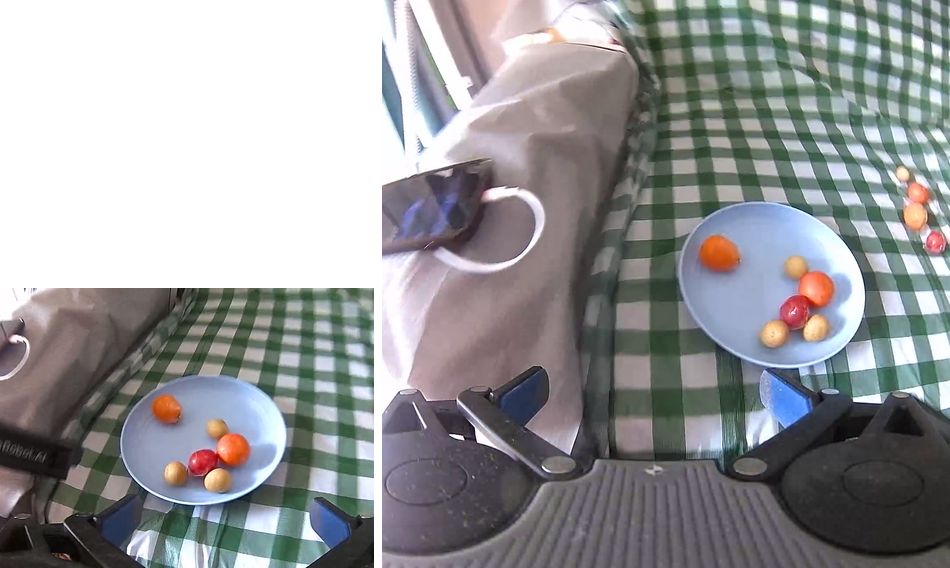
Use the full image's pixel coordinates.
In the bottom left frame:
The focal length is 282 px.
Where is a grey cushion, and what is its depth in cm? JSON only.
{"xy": [86, 305], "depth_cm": 34.0}
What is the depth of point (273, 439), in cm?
32.1
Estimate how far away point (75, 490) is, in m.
0.291
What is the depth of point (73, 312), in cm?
32.4
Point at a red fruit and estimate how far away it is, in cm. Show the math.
Pixel: (203, 462)
Edge pixels: (188, 462), (218, 462)
Apparent size = 218 - 188 = 30 px
Actual size ≈ 3.2 cm
Depth = focal length × actual size / apparent size = 282 × 3.2 / 30 = 30.1 cm
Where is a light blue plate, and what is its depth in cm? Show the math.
Pixel: (259, 414)
Edge pixels: (120, 440), (286, 440)
Apparent size = 286 - 120 = 166 px
Actual size ≈ 19.6 cm
Depth = focal length × actual size / apparent size = 282 × 19.6 / 166 = 33.3 cm
